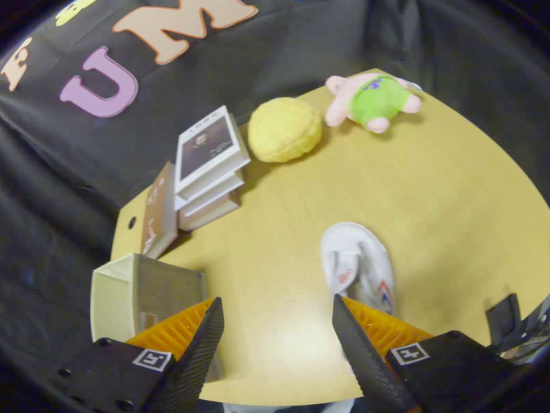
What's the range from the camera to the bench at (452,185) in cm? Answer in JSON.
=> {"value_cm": 29.2}
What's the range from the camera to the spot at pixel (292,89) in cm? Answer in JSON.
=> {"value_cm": 66.5}
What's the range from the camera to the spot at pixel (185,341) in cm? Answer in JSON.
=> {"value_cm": 8.2}
